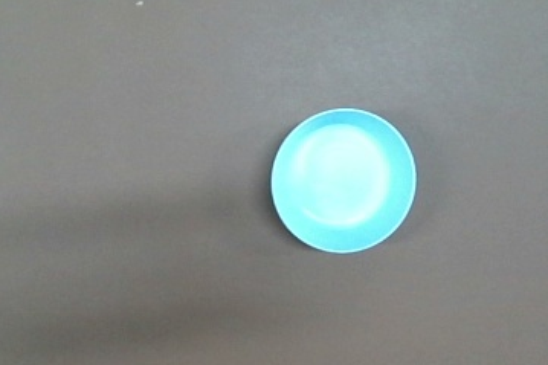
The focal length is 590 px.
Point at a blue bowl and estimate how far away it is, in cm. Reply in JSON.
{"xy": [344, 176], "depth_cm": 52.4}
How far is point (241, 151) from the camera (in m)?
0.526
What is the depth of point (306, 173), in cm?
52.5
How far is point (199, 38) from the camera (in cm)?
50.4
